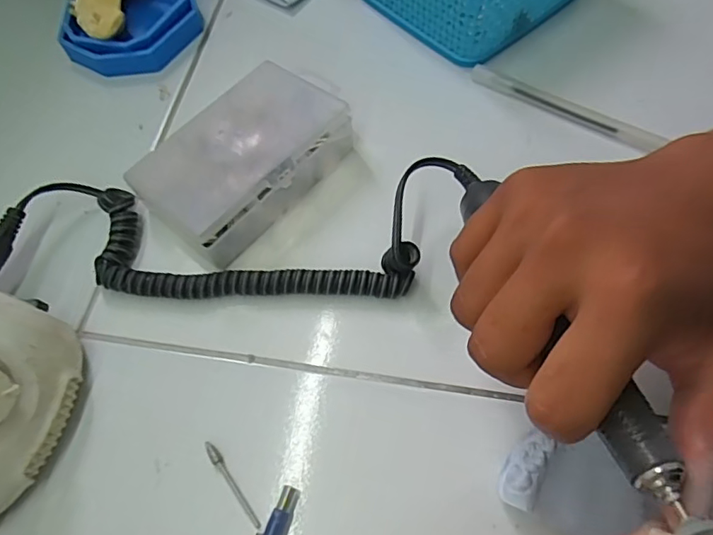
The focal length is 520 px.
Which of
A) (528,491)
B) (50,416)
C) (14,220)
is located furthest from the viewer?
(14,220)

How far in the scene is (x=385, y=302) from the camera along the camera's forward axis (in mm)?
277

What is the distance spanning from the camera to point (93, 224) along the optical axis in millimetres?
319

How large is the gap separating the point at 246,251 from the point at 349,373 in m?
0.09

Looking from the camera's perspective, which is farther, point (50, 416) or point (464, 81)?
point (464, 81)

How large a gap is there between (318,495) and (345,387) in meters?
0.05

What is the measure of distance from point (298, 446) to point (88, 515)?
10.1 cm

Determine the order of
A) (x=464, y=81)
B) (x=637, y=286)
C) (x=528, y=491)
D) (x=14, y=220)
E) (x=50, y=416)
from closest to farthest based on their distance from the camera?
(x=637, y=286) < (x=528, y=491) < (x=50, y=416) < (x=14, y=220) < (x=464, y=81)

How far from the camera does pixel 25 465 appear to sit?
0.23 metres

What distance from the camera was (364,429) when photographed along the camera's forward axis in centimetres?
25.1

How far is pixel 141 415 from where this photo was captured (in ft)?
0.86

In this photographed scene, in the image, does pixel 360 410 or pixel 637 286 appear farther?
pixel 360 410

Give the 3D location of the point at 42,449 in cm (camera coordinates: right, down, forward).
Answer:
(-14.3, 8.3, 23.8)

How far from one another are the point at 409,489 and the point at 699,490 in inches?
4.81

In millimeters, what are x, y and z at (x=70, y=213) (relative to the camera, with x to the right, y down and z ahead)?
(-173, -33, 316)

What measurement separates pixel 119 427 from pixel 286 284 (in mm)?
108

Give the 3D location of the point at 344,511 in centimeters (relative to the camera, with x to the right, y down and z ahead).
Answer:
(-0.6, 11.0, 23.6)

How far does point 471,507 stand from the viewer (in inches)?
9.18

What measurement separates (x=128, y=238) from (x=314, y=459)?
15.9cm

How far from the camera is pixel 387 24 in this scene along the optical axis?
38.0 cm

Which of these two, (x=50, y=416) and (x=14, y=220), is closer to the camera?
(x=50, y=416)

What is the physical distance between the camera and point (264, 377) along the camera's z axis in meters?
0.27

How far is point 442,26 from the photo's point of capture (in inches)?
13.44
